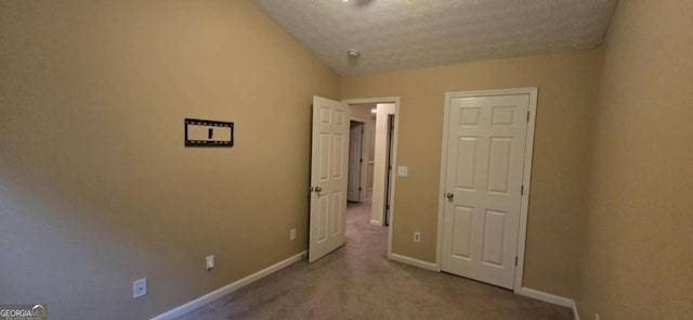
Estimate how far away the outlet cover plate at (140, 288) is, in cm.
198.9
